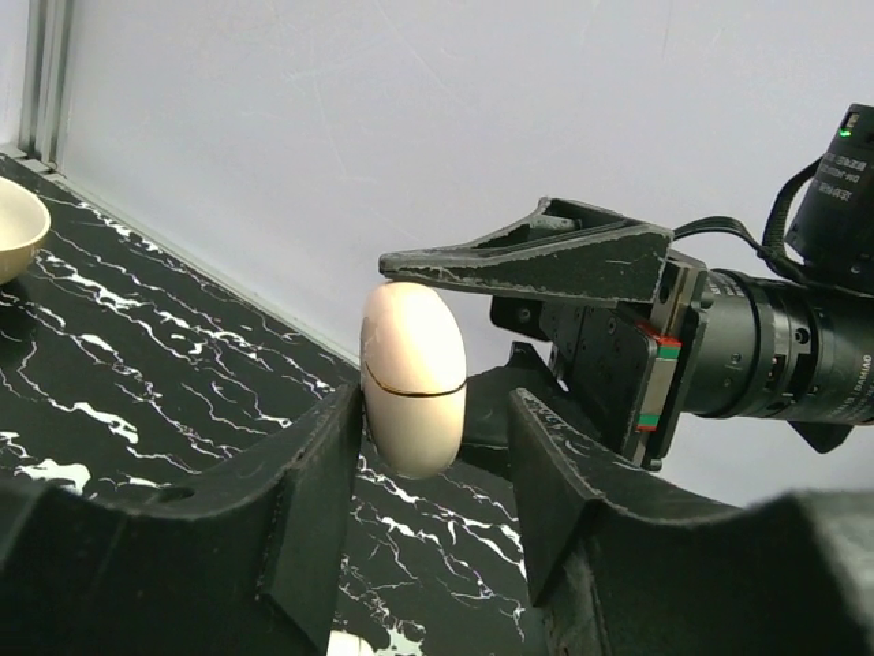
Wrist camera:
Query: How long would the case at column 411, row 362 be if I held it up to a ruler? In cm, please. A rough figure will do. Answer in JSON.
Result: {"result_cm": 5}
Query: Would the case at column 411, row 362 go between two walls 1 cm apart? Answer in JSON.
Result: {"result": false}
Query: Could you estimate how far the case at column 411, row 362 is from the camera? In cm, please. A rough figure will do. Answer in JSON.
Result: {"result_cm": 12}
